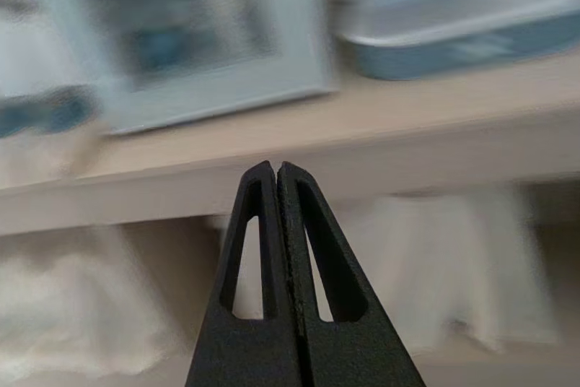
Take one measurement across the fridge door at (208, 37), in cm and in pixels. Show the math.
Actual size ≈ 38.9 cm
Endpoints: (67, 37), (328, 37)
Size in pixels = 328 - 67 = 261 px
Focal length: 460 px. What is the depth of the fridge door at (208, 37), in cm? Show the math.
Distance from the camera = focal length * actual size / size in pixels = 460 * 38.9 / 261 = 68.6 cm
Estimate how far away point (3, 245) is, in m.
1.222
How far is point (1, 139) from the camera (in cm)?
102.5
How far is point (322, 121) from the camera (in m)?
0.627
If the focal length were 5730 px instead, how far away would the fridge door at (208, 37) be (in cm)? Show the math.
Distance from the camera = focal length * actual size / size in pixels = 5730 * 38.9 / 261 = 854.0 cm
